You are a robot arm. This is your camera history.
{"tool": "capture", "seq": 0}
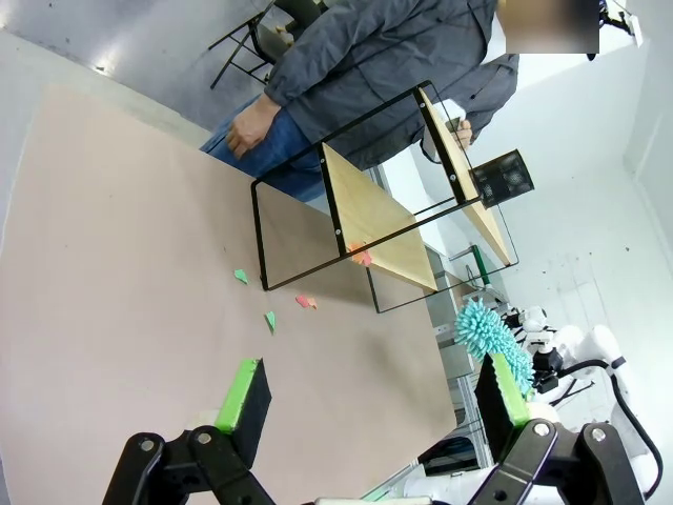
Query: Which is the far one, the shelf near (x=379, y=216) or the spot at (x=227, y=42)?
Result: the spot at (x=227, y=42)
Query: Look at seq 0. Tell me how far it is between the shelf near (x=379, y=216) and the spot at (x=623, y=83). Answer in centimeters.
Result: approximately 261 cm
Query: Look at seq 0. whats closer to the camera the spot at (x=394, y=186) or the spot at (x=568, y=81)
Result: the spot at (x=394, y=186)
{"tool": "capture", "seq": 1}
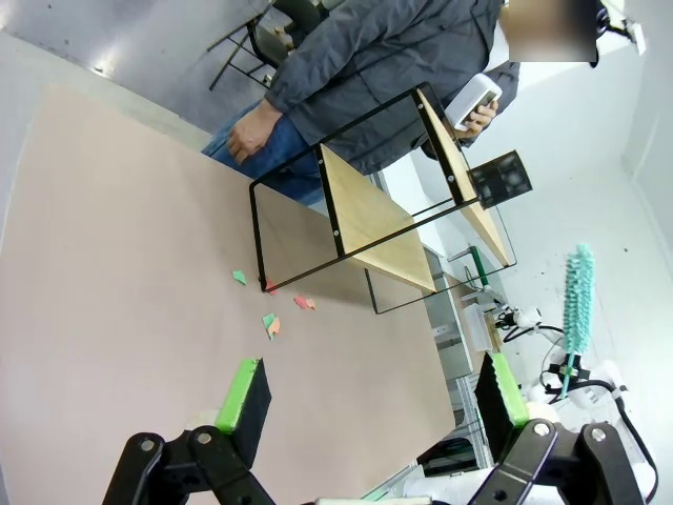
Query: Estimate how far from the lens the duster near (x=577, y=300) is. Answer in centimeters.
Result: approximately 78 cm
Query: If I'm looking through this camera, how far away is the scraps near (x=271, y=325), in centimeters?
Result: approximately 59 cm
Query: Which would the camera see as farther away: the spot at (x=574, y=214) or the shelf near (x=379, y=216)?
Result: the spot at (x=574, y=214)
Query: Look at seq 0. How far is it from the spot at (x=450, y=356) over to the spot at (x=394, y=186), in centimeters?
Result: approximately 176 cm
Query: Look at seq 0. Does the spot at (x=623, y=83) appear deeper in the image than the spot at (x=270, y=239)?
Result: yep
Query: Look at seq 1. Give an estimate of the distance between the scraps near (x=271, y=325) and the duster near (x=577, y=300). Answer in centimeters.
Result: approximately 70 cm
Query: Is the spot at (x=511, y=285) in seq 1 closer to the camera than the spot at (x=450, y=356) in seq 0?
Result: nope
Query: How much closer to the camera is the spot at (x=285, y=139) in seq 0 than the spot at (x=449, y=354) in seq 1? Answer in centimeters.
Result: 190 cm
